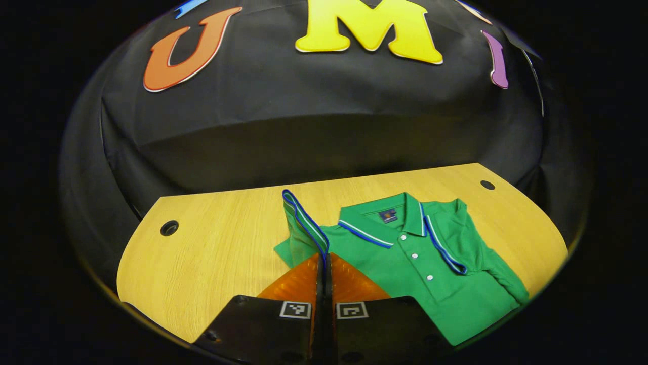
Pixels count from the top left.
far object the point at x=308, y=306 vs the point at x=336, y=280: point at x=336, y=280
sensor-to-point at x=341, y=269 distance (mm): 112
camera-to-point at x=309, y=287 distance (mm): 87
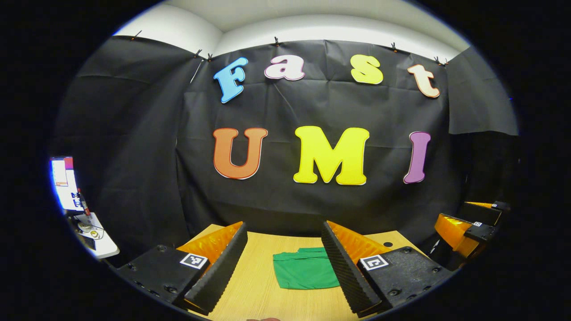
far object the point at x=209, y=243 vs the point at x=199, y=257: point at x=209, y=243
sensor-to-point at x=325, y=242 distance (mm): 123
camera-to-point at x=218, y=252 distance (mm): 81
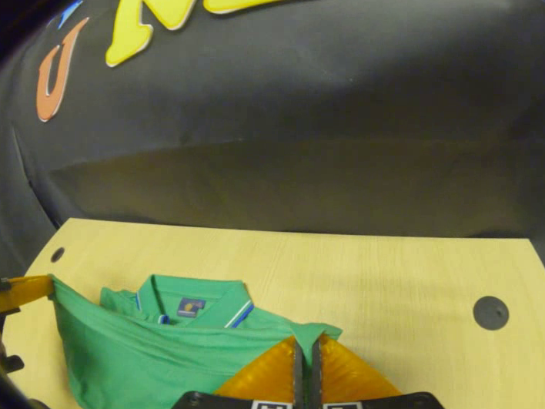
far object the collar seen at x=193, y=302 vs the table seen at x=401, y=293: collar
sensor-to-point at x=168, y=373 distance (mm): 191
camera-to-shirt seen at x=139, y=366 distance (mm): 197
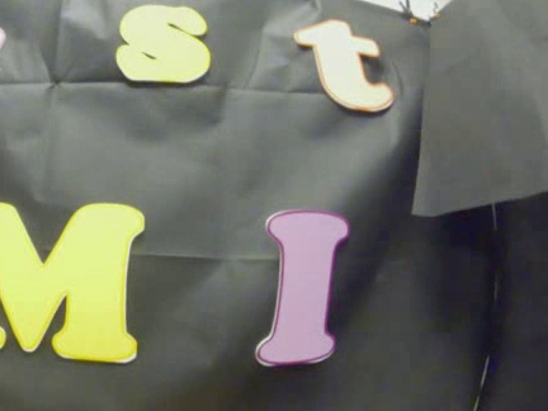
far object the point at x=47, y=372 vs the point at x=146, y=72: point at x=146, y=72
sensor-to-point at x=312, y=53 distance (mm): 970
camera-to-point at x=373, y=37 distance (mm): 1031
